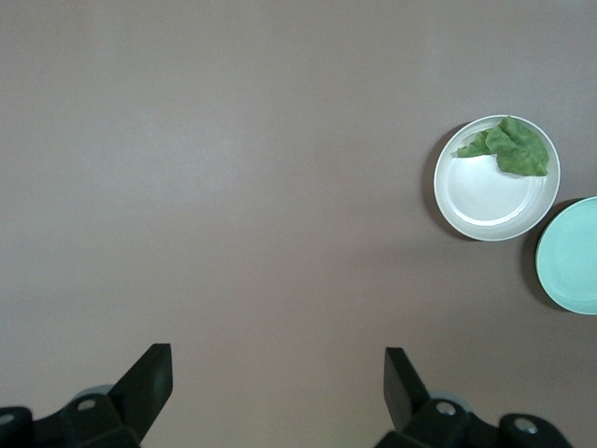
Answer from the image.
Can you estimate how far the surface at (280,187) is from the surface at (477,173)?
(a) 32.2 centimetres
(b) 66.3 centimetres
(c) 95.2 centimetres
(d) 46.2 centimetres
(a)

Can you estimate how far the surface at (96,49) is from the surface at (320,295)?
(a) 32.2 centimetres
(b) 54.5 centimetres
(b)

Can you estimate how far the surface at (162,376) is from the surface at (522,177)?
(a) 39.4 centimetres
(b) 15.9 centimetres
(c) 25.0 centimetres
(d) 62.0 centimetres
(d)

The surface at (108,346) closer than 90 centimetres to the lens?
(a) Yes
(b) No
(a)

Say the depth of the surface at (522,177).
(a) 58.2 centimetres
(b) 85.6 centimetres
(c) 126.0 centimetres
(a)

